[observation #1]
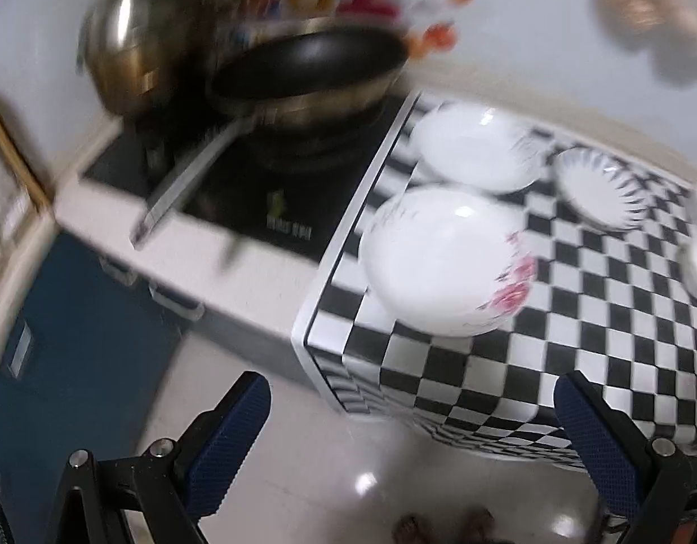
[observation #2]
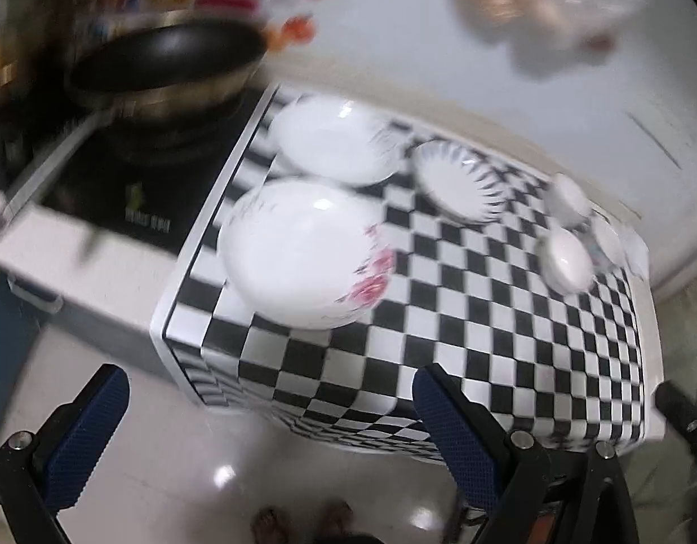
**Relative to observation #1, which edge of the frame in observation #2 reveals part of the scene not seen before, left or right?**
Right

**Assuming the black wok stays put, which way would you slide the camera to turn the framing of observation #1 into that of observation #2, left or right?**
Right

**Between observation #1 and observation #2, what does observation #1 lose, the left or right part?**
Right

